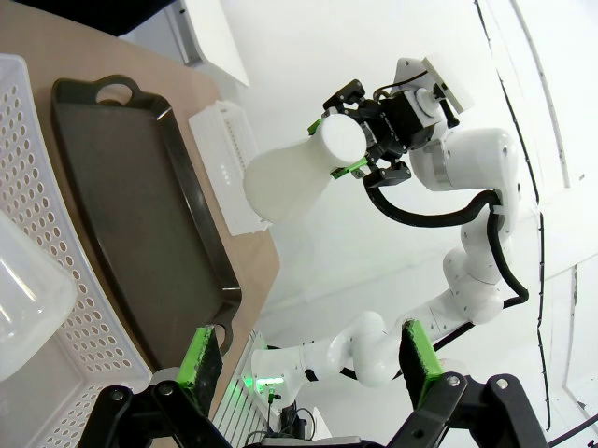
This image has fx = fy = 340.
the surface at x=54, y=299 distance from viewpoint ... 0.17m
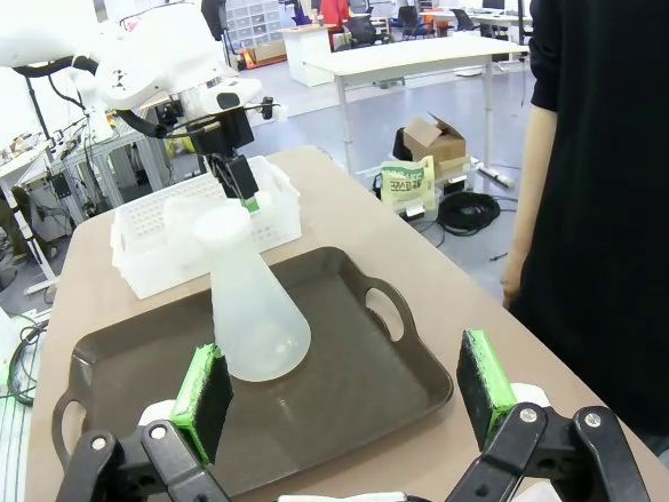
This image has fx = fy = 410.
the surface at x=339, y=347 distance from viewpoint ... 0.44m
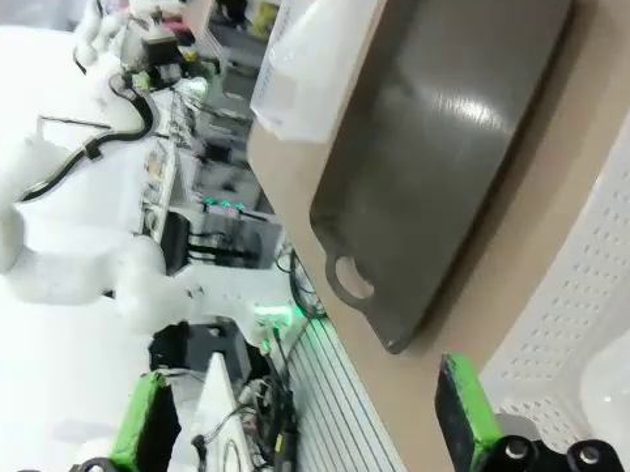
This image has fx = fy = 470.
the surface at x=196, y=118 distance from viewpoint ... 2.49m
